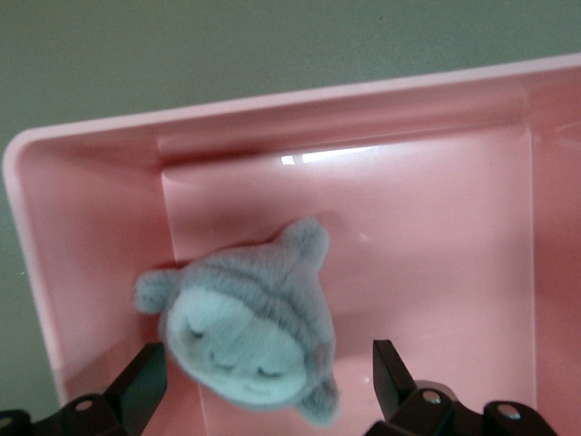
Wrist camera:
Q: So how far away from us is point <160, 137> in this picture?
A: 0.136 metres
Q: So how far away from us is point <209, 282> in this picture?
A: 0.151 metres
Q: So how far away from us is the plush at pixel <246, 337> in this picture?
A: 0.146 metres
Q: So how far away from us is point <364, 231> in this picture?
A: 0.211 metres
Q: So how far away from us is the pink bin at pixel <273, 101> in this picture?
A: 0.109 metres
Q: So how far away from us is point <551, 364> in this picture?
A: 0.205 metres
